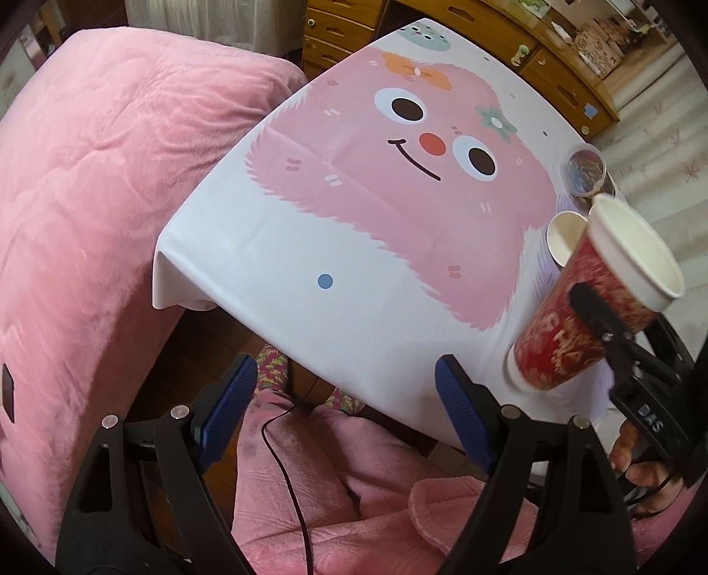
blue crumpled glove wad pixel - Blue crumpled glove wad not found.
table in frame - Yes.
